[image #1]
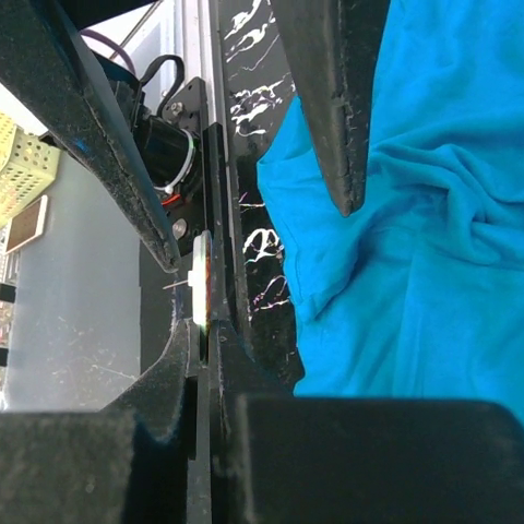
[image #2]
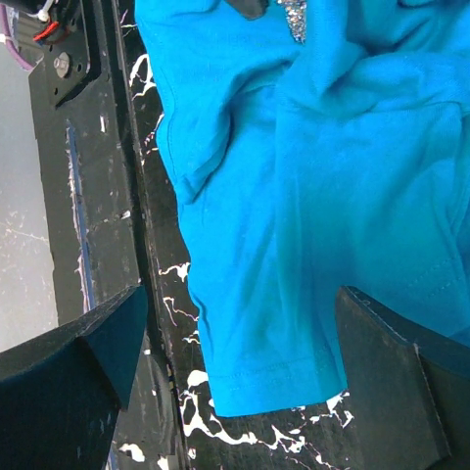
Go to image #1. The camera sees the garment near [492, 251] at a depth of 8.1 in.
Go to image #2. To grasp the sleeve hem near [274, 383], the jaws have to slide right.
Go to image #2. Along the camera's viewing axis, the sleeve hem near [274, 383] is 8.2 in out.
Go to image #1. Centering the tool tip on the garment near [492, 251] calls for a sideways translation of 5.1 in right.
